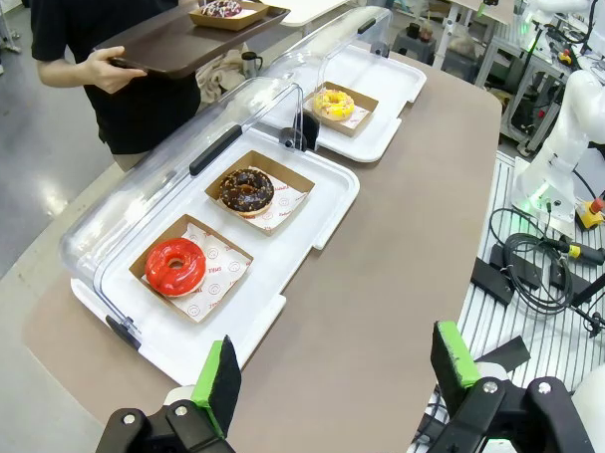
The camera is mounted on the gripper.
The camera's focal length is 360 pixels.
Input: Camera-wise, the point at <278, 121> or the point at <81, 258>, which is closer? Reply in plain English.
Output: The point at <278, 121> and the point at <81, 258> differ in depth, and the closer of them is the point at <81, 258>.
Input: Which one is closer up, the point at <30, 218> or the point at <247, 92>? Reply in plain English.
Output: Of the point at <30, 218> and the point at <247, 92>, the lower depth value goes to the point at <247, 92>.
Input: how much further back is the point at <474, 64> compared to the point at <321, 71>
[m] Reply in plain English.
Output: The range offset of the point at <474, 64> beyond the point at <321, 71> is 1.576 metres.
